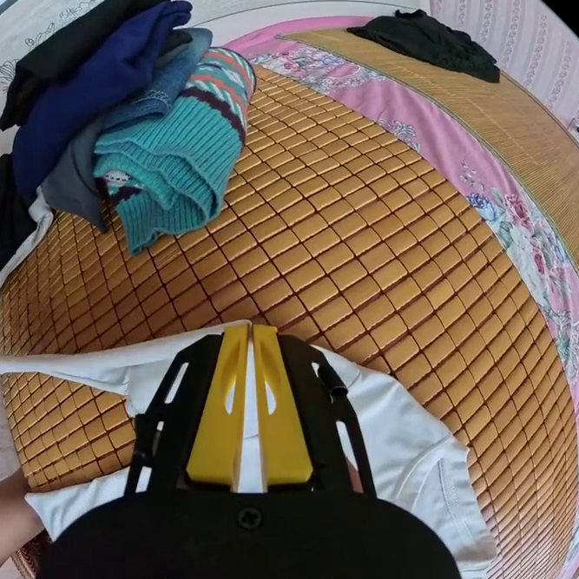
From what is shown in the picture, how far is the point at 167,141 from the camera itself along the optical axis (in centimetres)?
22.1

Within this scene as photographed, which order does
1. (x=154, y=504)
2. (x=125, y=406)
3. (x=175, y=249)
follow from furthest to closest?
(x=175, y=249)
(x=125, y=406)
(x=154, y=504)

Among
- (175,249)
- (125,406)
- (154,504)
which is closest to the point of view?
(154,504)

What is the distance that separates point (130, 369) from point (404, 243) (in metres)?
0.34

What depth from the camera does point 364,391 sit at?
202mm

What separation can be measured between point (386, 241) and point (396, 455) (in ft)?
0.74

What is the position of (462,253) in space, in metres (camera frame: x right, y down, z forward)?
(0.219, -0.051, 0.270)

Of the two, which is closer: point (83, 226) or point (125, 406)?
point (125, 406)

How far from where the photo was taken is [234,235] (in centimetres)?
28.6

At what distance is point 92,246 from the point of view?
0.30m

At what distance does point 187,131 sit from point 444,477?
45.2 cm

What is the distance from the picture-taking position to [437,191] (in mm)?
301

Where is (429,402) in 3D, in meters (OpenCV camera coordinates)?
(0.150, 0.109, 0.216)

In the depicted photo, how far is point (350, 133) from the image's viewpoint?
34.5 cm

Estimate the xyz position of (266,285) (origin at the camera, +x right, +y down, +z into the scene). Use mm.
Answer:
(-24, -5, 265)

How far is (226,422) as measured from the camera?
0.07 metres

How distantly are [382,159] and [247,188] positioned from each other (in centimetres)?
19.7

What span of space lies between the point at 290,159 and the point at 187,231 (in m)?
0.18

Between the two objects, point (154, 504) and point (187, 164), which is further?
point (187, 164)

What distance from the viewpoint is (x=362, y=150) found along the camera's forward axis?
1.076ft

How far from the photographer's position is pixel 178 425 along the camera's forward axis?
0.195 ft

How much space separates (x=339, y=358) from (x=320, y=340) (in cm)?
3.2
